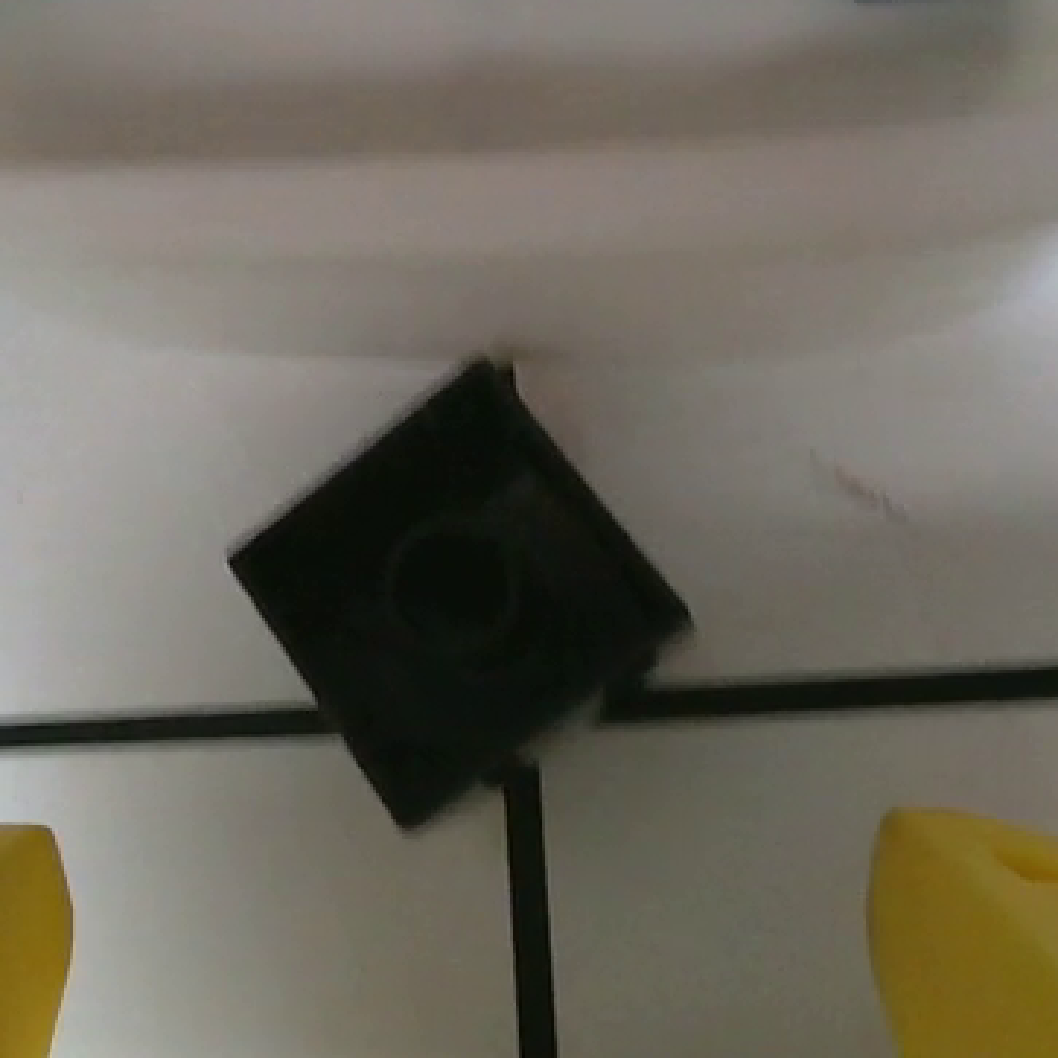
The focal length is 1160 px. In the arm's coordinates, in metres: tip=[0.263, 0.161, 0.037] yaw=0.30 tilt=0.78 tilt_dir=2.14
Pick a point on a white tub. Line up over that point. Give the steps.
White tub: at (380, 185)
Spot straight below the gripper: (529, 861)
Offset right in the picture ~ 0.006 m (measured parallel to the ground, though from here the point appears left of the landing spot)
Offset up in the picture ~ 0.042 m
Picture right, in the arm's axes = (cos(yaw), sin(yaw)) = (cos(0.30), sin(0.30)) = (0.955, 0.296)
Picture up, in the arm's axes = (-sin(yaw), cos(yaw)) = (-0.296, 0.955)
Move = offset right * picture right + offset up * picture up = 0.006 * (0.955, 0.296) + 0.042 * (-0.296, 0.955) = (-0.007, 0.042) m
Goal = tip + move = (0.263, 0.161) + (-0.007, 0.042) = (0.256, 0.203) m
Length of the move = sqrt((-0.007)**2 + 0.042**2) = 0.043 m
Lined up before moving (within 0.02 m)? 0.043 >= 0.02, so no
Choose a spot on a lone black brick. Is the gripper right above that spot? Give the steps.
Lone black brick: at (459, 587)
Spot straight below the gripper: (529, 861)
Offset right in the picture ~ -0.002 m
Offset up in the picture ~ 0.026 m
Picture right, in the arm's axes = (cos(yaw), sin(yaw)) = (cos(0.30), sin(0.30)) = (0.955, 0.296)
Picture up, in the arm's axes = (-sin(yaw), cos(yaw)) = (-0.296, 0.955)
Move = offset right * picture right + offset up * picture up = -0.002 * (0.955, 0.296) + 0.026 * (-0.296, 0.955) = (-0.010, 0.024) m
Goal = tip + move = (0.263, 0.161) + (-0.010, 0.024) = (0.253, 0.185) m
Length of the move = sqrt((-0.010)**2 + 0.024**2) = 0.026 m
Lined up (within 0.02 m)? 0.026 >= 0.02, so no
